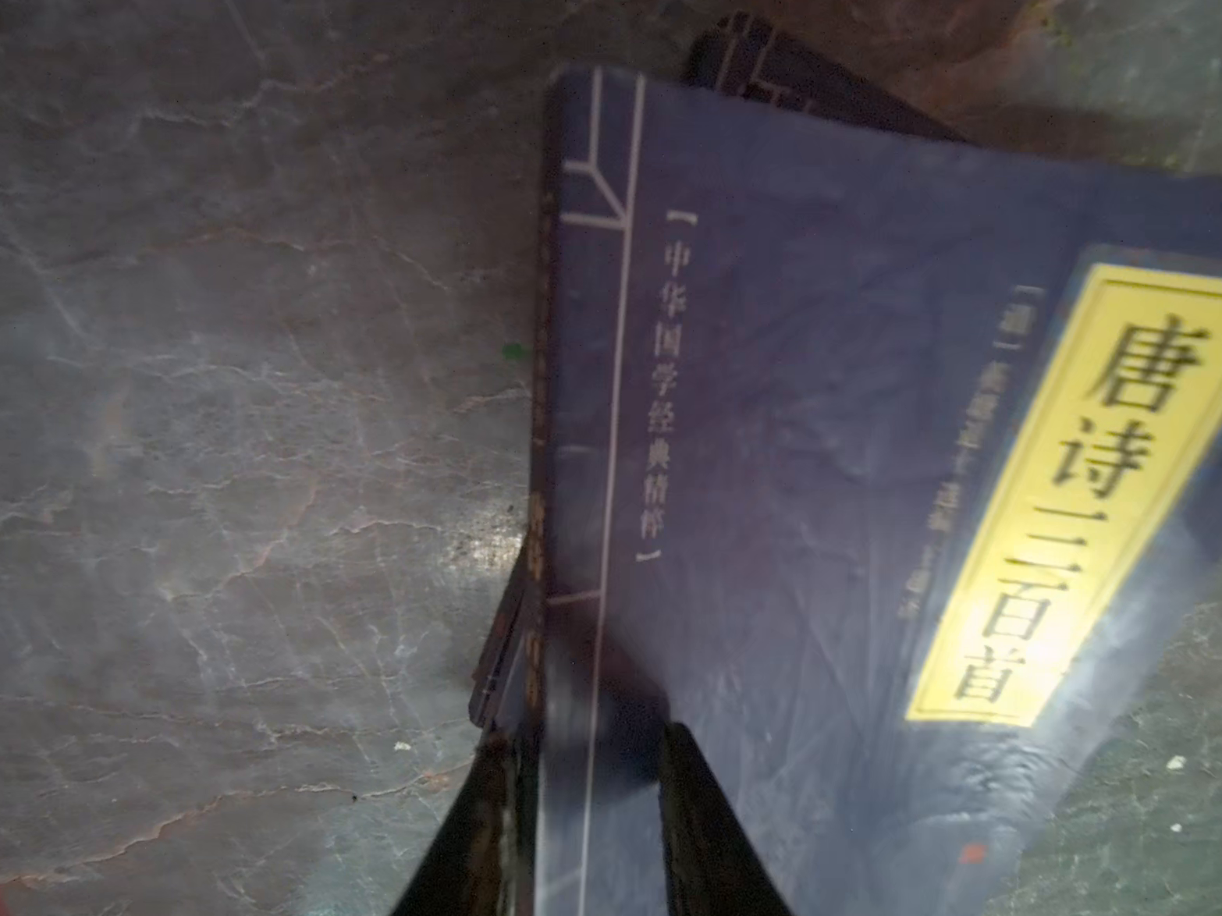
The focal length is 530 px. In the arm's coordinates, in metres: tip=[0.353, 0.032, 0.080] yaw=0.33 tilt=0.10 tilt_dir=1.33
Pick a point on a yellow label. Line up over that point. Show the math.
Yellow label: at (1165, 342)
Where the gripper would land: (589, 750)
Gap right in the picture ≈ 0.095 m
Gap up in the picture ≈ 0.066 m
Picture right, in the arm's axes = (cos(yaw), sin(yaw)) = (cos(0.33), sin(0.33)) = (0.946, 0.324)
Picture up, in the arm's axes = (-sin(yaw), cos(yaw)) = (-0.324, 0.946)
Move = gap right × picture right + gap up × picture up = 0.095 × (0.946, 0.324) + 0.066 × (-0.324, 0.946) = (0.068, 0.093) m
Target = tip + move = (0.353, 0.032) + (0.068, 0.093) = (0.421, 0.125) m
Length of the move = √(0.068² + 0.093²) = 0.115 m
Lined up before moving (within 0.02 m)? 0.115 ≥ 0.02, so no
